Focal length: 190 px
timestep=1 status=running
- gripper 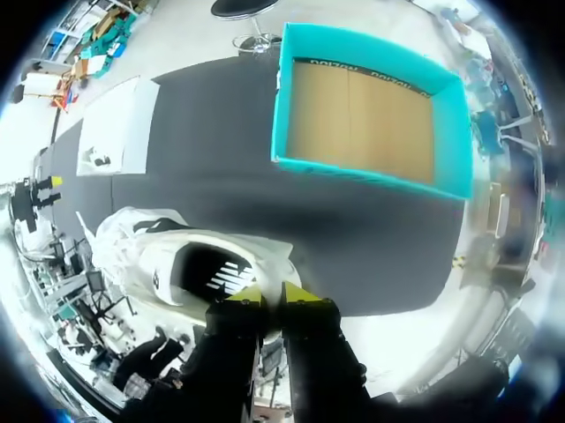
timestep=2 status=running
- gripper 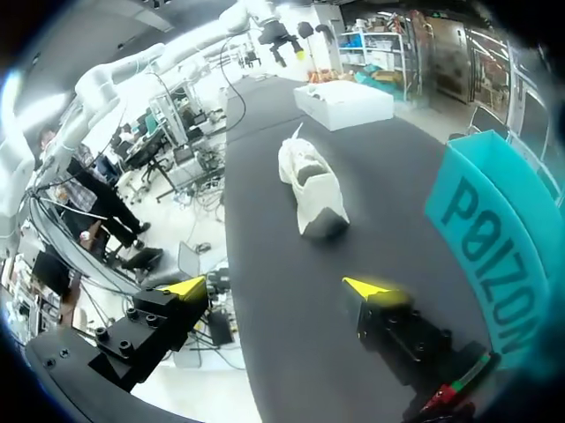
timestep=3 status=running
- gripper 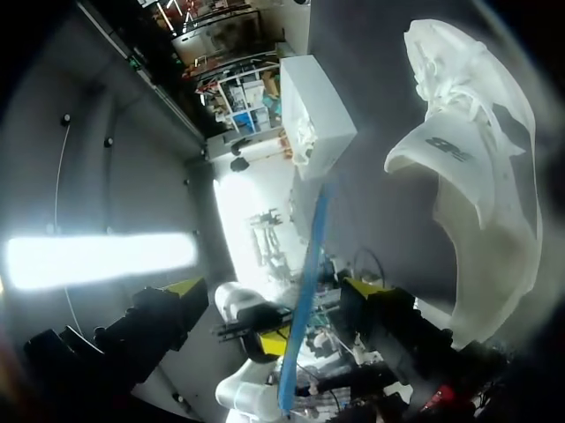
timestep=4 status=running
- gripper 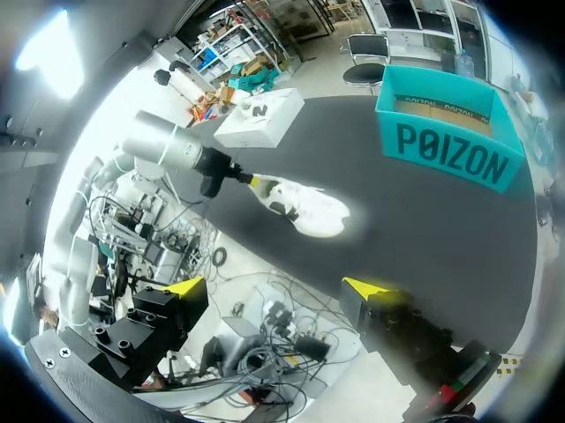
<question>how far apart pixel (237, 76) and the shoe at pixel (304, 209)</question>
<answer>389.4 centimetres</answer>
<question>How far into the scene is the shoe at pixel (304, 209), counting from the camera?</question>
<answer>42.3 centimetres</answer>
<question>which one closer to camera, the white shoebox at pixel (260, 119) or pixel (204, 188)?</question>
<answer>pixel (204, 188)</answer>
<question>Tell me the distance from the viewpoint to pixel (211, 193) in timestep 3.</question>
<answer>478.1 centimetres</answer>
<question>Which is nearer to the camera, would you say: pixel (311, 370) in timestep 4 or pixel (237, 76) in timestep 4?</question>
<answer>pixel (311, 370) in timestep 4</answer>
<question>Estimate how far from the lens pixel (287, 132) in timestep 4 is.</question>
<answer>70.7 centimetres</answer>
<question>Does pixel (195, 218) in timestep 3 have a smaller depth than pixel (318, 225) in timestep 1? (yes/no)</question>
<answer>no</answer>
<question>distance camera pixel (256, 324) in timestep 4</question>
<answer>113.5 centimetres</answer>
